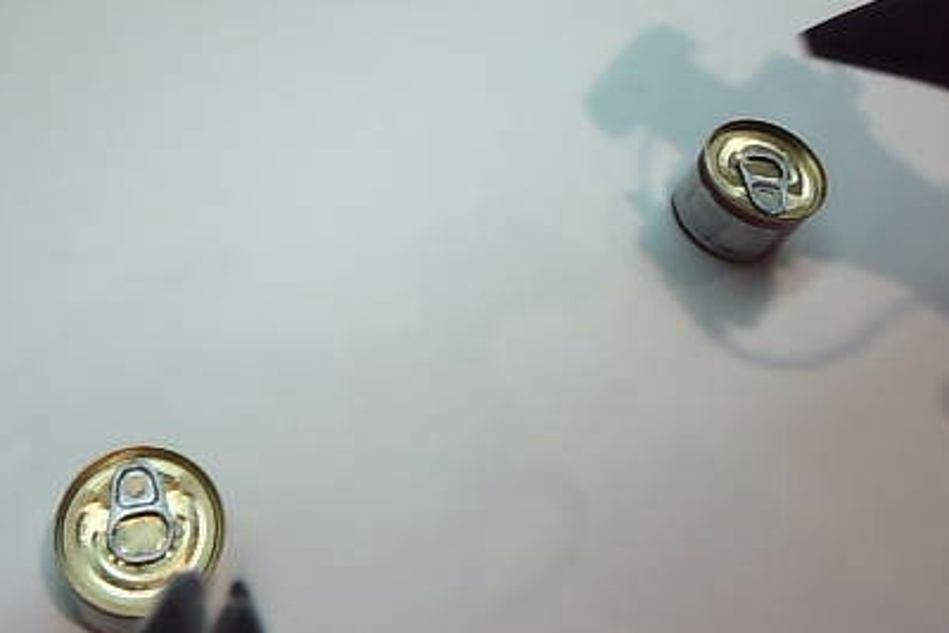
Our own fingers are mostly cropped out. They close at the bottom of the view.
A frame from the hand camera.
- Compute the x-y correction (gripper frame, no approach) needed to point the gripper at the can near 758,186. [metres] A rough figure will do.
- Go 0.20 metres to the right and 0.15 metres down.
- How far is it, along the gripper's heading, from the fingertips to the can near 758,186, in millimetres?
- 348 millimetres more.
